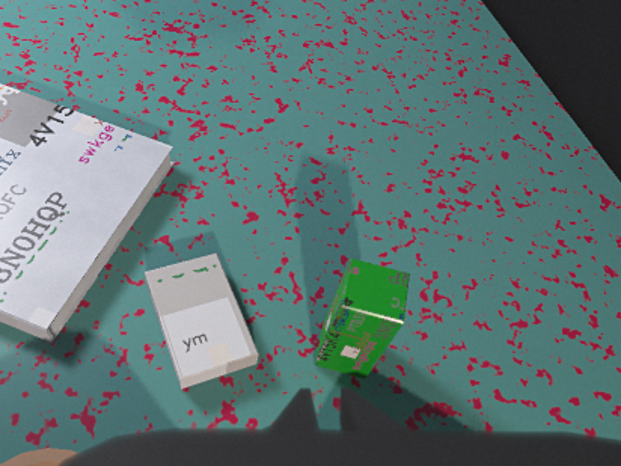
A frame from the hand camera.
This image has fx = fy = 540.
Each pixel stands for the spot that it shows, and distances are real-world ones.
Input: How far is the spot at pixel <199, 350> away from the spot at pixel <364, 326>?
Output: 9.2 cm.
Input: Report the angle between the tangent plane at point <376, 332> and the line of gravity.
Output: 0°.
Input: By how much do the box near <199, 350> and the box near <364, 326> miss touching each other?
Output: 3.4 cm.
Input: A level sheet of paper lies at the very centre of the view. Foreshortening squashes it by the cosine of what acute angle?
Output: 38°.
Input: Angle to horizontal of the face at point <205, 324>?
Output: 0°.
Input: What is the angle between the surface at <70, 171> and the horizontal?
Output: 0°.
